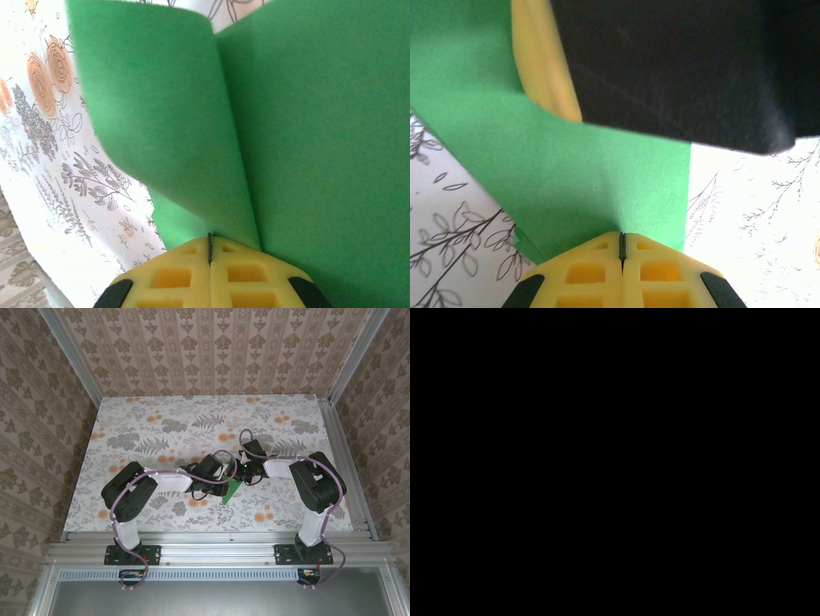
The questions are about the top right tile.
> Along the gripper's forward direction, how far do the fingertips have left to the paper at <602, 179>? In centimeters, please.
Around 0.9 centimeters forward.
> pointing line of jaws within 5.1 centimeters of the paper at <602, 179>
Yes
